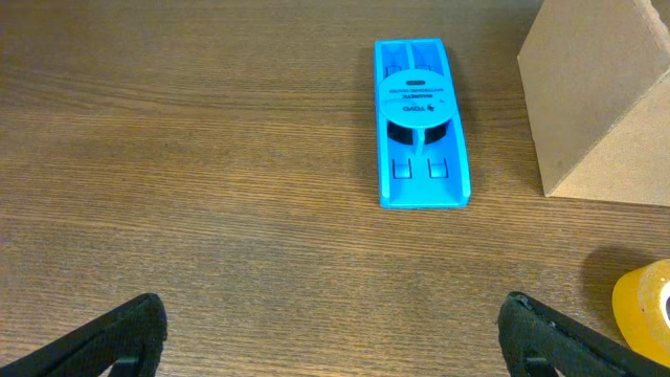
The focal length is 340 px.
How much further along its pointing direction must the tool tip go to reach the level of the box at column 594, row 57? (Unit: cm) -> 11.4
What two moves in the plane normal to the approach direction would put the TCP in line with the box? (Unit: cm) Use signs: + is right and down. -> [+13.2, -5.7]
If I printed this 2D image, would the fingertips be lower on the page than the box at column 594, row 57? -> yes
